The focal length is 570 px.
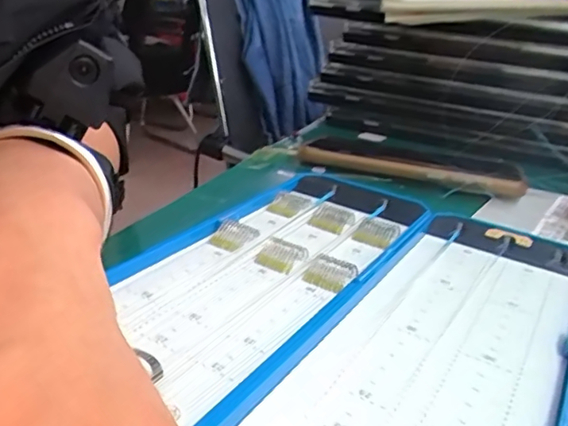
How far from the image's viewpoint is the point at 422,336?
0.758ft

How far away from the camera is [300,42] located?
3.081 feet

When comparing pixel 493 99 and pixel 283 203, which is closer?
pixel 283 203

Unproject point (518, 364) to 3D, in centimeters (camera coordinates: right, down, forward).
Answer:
(8.8, 5.7, 22.1)

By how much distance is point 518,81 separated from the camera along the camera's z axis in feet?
1.781

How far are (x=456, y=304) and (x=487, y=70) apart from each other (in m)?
0.356

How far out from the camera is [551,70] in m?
0.519

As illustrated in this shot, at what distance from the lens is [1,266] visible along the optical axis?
14.4 centimetres

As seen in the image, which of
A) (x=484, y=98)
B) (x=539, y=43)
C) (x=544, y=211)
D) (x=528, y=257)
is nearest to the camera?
(x=528, y=257)

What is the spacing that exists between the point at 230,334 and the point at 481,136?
427 mm

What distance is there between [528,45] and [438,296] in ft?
1.100

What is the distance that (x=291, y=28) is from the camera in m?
0.923

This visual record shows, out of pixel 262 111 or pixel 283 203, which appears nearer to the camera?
pixel 283 203

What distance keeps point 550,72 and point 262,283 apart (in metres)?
0.394

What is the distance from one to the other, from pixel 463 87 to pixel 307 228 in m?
0.329

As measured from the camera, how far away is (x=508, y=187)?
0.399 m

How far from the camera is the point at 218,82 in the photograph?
2.795ft

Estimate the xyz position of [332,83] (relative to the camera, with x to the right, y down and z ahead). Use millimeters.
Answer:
(50, -133, 593)

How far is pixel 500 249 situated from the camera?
31.8cm

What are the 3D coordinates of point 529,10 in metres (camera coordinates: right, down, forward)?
(0.216, -0.178, 0.517)

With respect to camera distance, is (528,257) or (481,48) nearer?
(528,257)

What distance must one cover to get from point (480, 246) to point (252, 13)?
67.7cm

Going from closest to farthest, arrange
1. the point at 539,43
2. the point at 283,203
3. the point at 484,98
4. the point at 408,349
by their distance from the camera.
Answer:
the point at 408,349 < the point at 283,203 < the point at 539,43 < the point at 484,98
